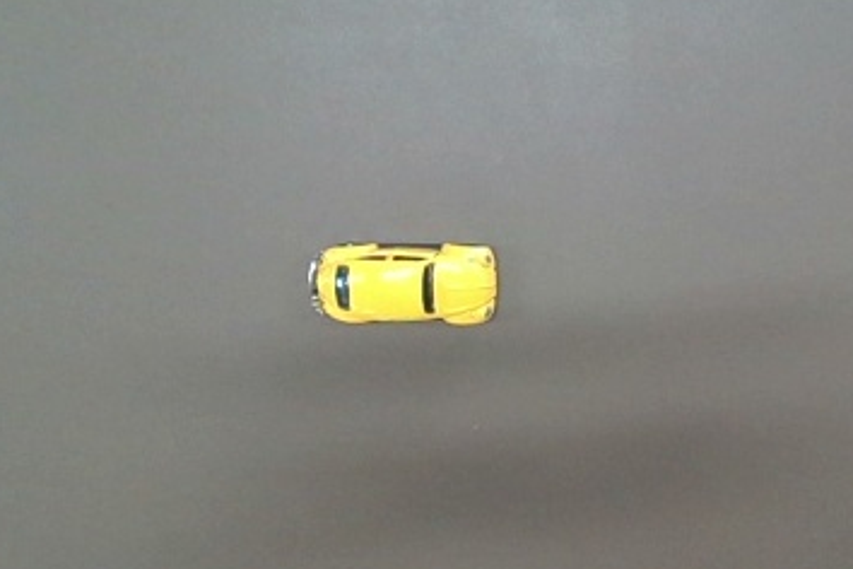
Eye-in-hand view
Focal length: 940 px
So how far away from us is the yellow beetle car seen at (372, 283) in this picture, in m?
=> Estimated at 0.535 m.
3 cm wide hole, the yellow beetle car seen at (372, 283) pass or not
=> no
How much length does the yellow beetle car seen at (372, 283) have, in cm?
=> I'd say 11.0 cm.
